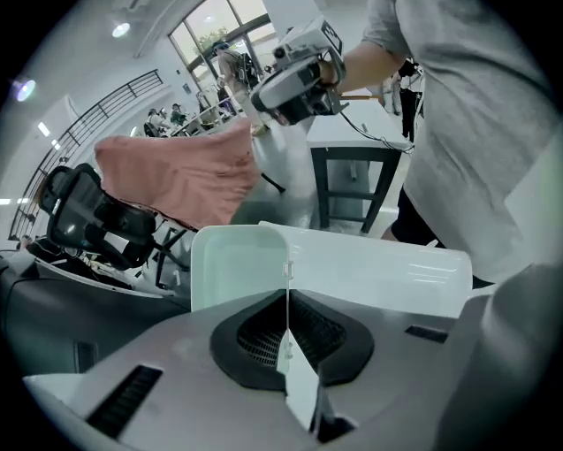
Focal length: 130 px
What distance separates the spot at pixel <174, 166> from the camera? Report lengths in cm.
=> Roughly 35.7 centimeters from the viewpoint.
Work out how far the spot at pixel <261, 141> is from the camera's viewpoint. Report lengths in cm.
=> About 180.3 centimeters from the camera.
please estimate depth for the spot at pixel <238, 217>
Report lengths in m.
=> Estimated at 1.103 meters.
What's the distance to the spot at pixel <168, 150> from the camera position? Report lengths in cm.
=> 31.3 centimeters, roughly.
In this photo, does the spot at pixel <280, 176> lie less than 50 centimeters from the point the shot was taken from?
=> no
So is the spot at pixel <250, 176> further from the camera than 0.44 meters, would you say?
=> yes
